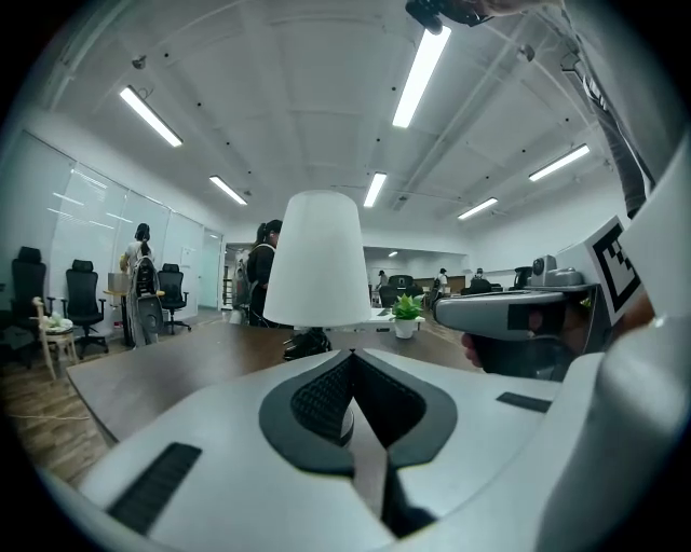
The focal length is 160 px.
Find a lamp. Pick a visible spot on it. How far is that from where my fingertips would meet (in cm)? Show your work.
Where the fingertips would meet: pixel (357, 348), depth ~ 11.0 cm
Lamp: pixel (319, 263), depth ~ 19.6 cm
Forward = object depth - fingertip depth = 19.6 - 11.0 = 8.6 cm
Right of the fingertips ~ -4.2 cm
Down from the fingertips ~ -6.6 cm
Total distance = sqrt(forward**2 + right**2 + down**2) = sqrt(8.6**2 + (-4.2)**2 + (-6.6)**2) = 11.6 cm
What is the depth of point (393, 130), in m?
2.18
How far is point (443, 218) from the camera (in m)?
4.99
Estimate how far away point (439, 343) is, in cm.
67.7
